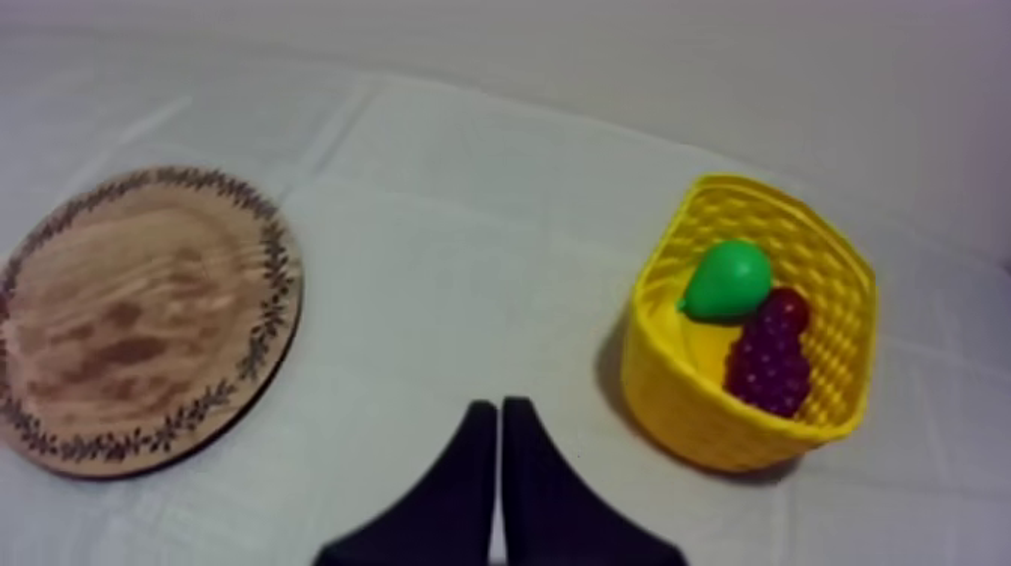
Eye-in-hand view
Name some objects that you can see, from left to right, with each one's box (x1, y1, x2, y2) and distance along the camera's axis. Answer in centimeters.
- round wooden board: [0, 167, 302, 477], 38.4 cm
- yellow basket: [621, 175, 877, 471], 32.8 cm
- green toy pear: [679, 239, 772, 321], 44.8 cm
- red toy fruit: [725, 288, 811, 418], 39.0 cm

